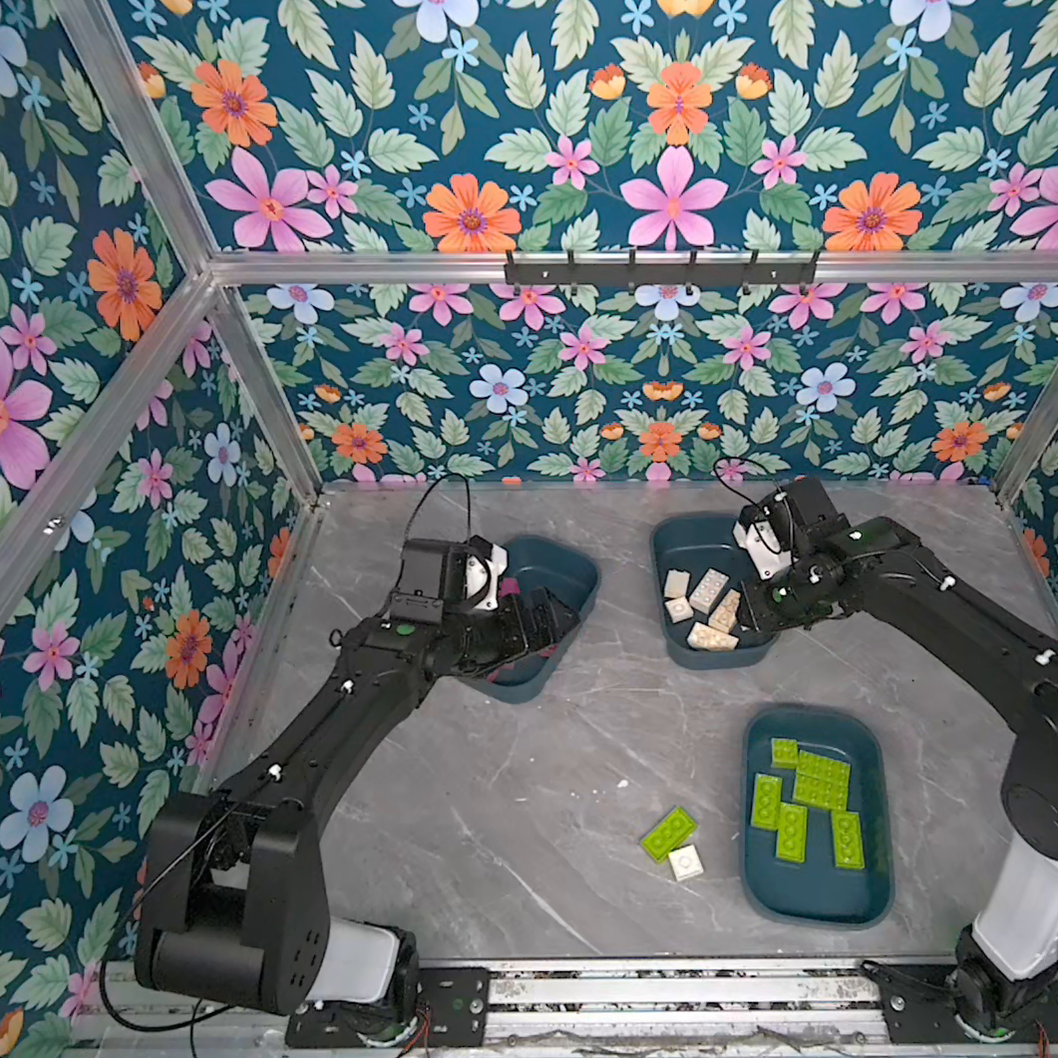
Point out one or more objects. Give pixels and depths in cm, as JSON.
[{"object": "green long brick", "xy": [792, 827], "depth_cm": 86.1}, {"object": "green long brick", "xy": [768, 800], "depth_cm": 88.4}, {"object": "green long brick", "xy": [677, 825], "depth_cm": 87.0}, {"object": "black bracket on rail", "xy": [632, 275], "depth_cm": 93.3}, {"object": "white small brick", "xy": [685, 863], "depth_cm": 83.7}]
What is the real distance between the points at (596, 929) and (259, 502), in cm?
79.1
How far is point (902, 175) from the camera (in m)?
0.873
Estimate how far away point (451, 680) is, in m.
0.990
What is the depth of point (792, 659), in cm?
101.9
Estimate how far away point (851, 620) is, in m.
1.064
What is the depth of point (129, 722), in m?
0.841
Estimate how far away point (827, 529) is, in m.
0.710
